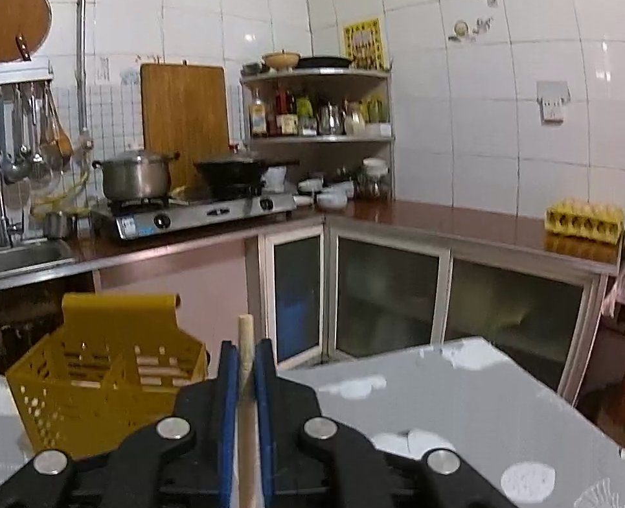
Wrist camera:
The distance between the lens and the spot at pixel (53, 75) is 117.1 cm.
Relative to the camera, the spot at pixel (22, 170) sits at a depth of 114.0 cm.
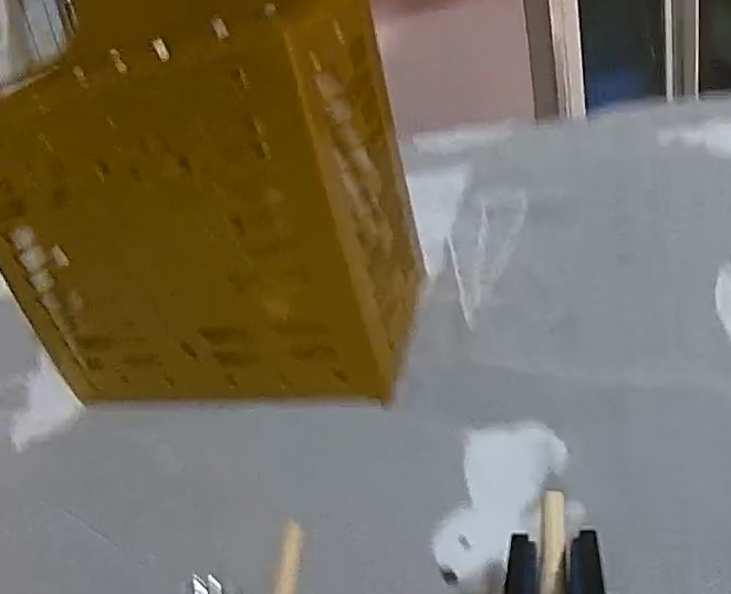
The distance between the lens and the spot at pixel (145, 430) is 25.8 cm.
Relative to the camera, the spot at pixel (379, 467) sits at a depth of 21.1 cm.
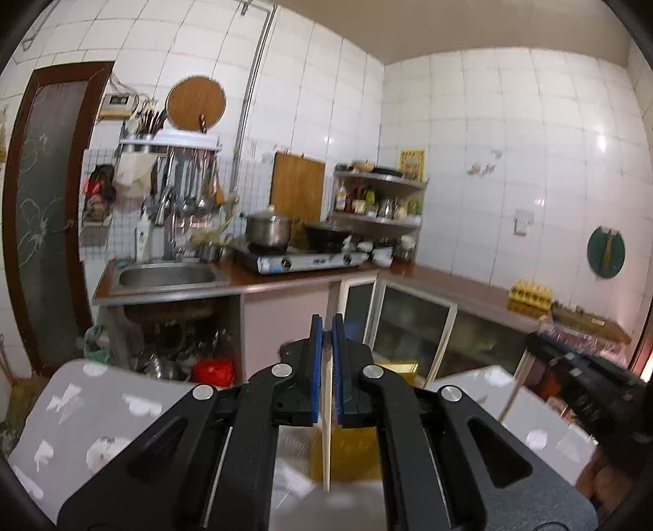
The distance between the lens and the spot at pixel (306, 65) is 149.8 cm.
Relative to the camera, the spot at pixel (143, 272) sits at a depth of 93.4 cm.
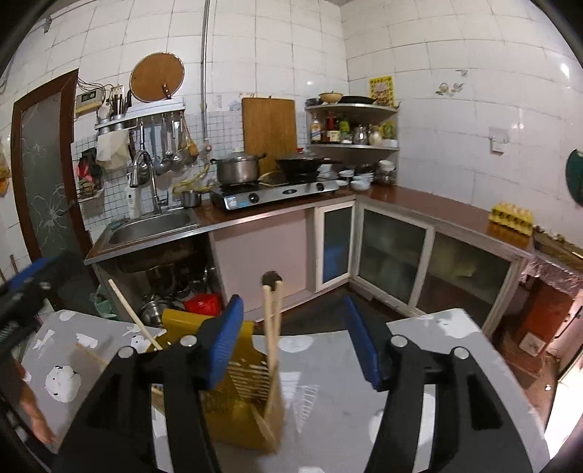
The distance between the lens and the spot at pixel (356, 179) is 159.5 cm.
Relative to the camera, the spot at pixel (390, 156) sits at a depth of 165.8 cm.
